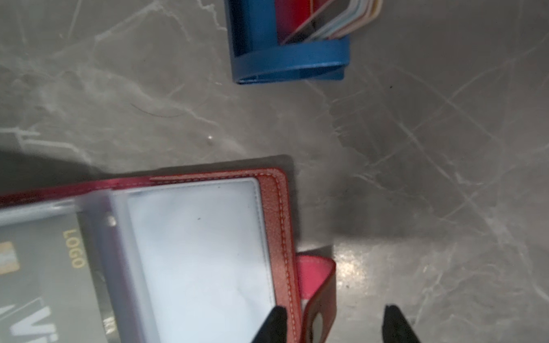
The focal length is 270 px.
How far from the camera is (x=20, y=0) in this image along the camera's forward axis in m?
0.126

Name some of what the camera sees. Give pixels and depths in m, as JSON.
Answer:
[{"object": "blue card rack", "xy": [250, 12], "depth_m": 0.098}, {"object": "grey VIP card", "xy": [9, 308], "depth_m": 0.120}, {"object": "pale card", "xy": [199, 278], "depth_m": 0.135}]

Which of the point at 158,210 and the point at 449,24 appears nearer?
the point at 449,24

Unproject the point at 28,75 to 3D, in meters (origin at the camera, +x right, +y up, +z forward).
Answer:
(-0.098, 0.037, 0.131)

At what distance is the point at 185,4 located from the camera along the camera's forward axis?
0.117 m

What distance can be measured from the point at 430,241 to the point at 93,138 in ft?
0.518

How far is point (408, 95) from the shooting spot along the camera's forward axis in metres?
0.110

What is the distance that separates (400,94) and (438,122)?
0.070 ft

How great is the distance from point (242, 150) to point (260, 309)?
7.1cm

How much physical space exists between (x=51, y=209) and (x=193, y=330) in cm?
7.6

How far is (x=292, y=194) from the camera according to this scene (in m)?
0.126

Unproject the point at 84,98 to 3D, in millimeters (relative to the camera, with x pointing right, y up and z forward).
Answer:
(-77, 29, 130)

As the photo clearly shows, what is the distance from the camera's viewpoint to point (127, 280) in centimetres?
13.6

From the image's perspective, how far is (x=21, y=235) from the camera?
0.394ft

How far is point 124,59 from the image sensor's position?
12.5 centimetres

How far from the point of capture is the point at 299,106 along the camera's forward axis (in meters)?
0.118

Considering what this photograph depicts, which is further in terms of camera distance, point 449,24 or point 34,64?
point 34,64

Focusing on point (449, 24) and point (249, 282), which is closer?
point (449, 24)
